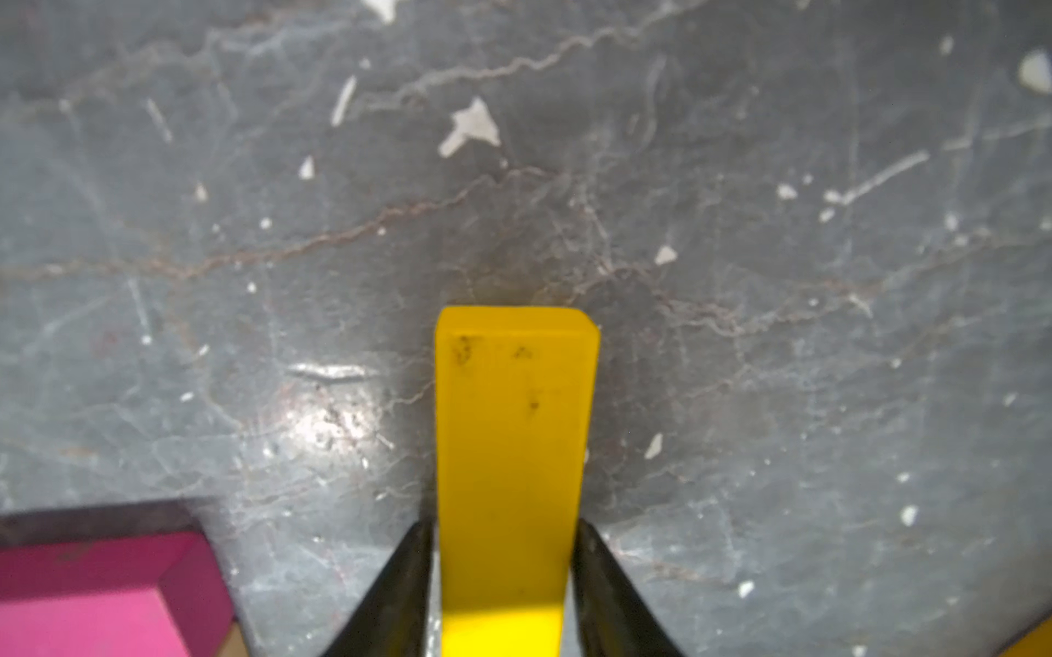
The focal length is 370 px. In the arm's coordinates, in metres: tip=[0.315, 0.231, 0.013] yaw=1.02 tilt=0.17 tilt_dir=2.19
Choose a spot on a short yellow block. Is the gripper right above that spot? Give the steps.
Short yellow block: at (513, 444)
Going straight down, the gripper lands at: (512, 539)
Error right in the picture ~ -0.001 m
Error up in the picture ~ 0.036 m
Picture right, in the arm's axes = (cos(yaw), sin(yaw)) = (cos(1.02), sin(1.02)) = (0.523, 0.852)
Picture up, in the arm's axes = (-sin(yaw), cos(yaw)) = (-0.852, 0.523)
Move = error right * picture right + error up * picture up = -0.001 * (0.523, 0.852) + 0.036 * (-0.852, 0.523) = (-0.031, 0.018) m
Target = tip + move = (0.315, 0.231) + (-0.031, 0.018) = (0.284, 0.249) m
Distance to move = sqrt((-0.031)**2 + 0.018**2) = 0.036 m
Lined up (within 0.02 m)? 0.036 >= 0.02, so no
